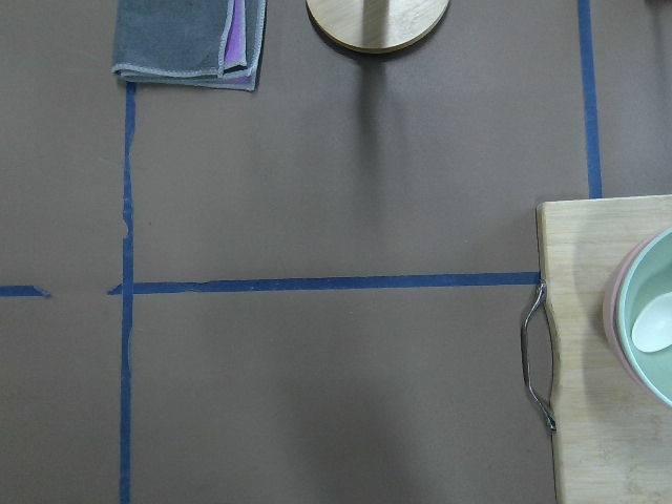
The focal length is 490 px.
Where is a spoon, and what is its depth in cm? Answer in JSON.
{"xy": [652, 330], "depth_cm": 34.2}
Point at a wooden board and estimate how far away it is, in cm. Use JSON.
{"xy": [362, 25], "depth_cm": 41.5}
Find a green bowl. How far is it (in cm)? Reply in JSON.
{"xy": [647, 280], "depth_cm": 35.0}
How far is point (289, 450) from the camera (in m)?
0.407
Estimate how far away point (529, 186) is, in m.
0.404
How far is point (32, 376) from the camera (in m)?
0.436
